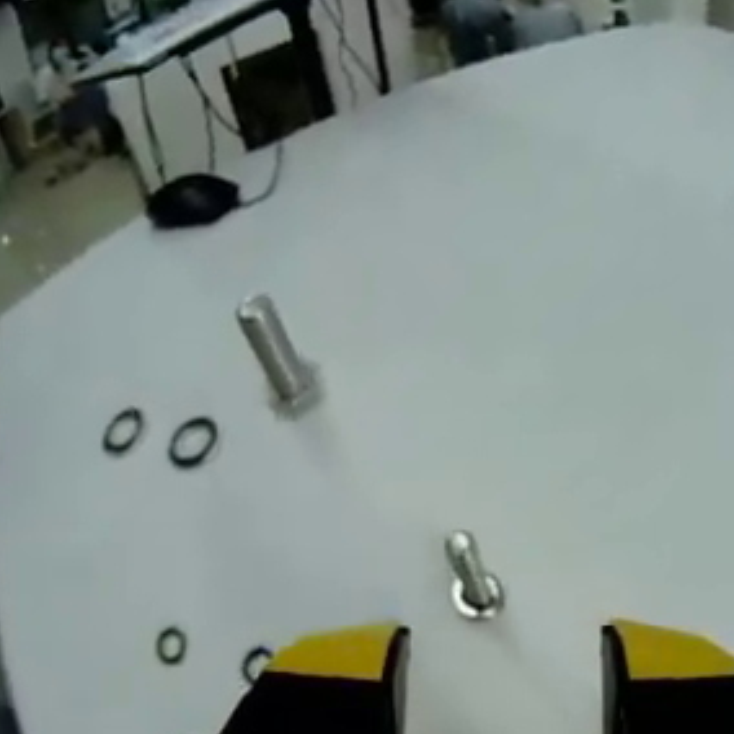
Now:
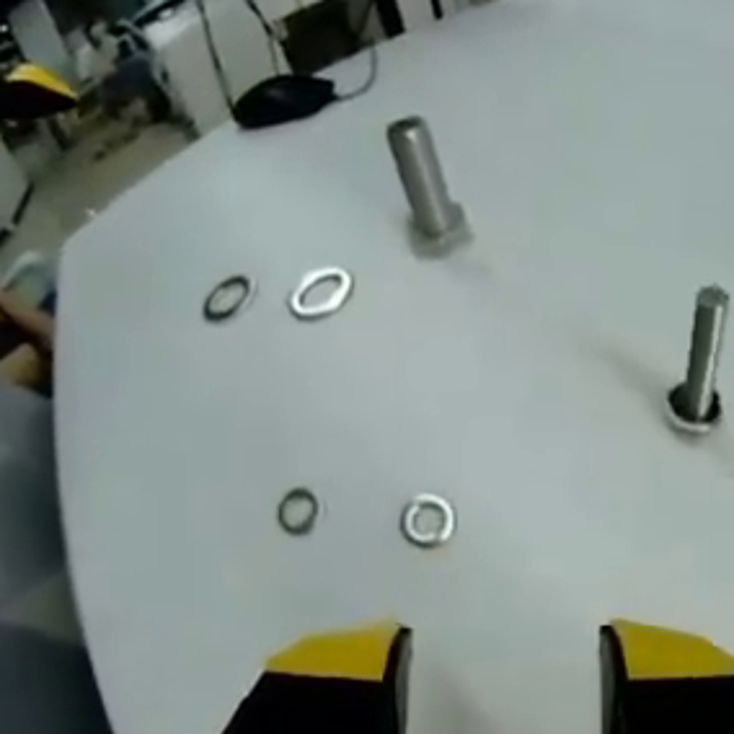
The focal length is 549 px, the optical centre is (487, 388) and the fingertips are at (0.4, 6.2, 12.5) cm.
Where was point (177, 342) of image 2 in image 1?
[80, 469]
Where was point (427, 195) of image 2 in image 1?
[277, 361]
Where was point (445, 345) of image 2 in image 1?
[289, 509]
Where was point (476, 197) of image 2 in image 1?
[337, 347]
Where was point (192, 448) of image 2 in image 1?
[93, 574]
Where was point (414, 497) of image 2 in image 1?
[257, 644]
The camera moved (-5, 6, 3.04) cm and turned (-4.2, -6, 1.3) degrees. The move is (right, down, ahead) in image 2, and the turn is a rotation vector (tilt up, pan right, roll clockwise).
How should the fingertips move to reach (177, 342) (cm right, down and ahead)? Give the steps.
In image 1: (80, 469)
Lens distortion: too large to triangulate
Depth by eye ≈ 27.4 cm
Right of the camera ≈ -17.5 cm
Down from the camera ≈ -2.6 cm
Offset = (right, down, depth) − fingertips = (-17.5, -2.6, 27.4) − (0.4, 6.2, 12.5) = (-17.9, -8.8, 14.9) cm
Between the fingers? no
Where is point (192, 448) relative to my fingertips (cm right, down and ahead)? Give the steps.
In image 1: (93, 574)
Lens distortion: too large to triangulate
Depth by eye ≈ 22.4 cm
Right of the camera ≈ -13.5 cm
Down from the camera ≈ 2.8 cm
Offset = (right, down, depth) − fingertips = (-13.5, 2.8, 22.4) − (0.4, 6.2, 12.5) = (-13.9, -3.4, 9.9) cm
Between the fingers? no
